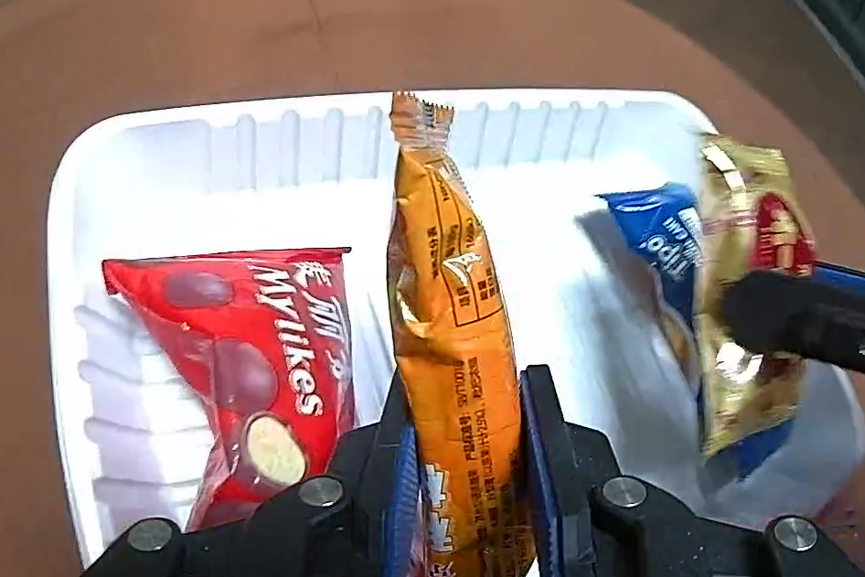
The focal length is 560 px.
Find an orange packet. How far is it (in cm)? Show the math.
Location: (450, 325)
Edges: (405, 384), (515, 368)
Apparent size = sqrt((515 - 405)**2 + (384 - 368)**2) = 111 px
Actual size ~ 1.9 cm
Distance from the camera = focal length * actual size / apparent size = 560 * 1.9 / 111 = 9.6 cm
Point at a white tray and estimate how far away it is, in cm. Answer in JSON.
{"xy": [257, 172], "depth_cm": 21.0}
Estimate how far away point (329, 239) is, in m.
0.219
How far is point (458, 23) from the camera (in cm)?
32.4
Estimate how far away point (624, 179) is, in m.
0.294
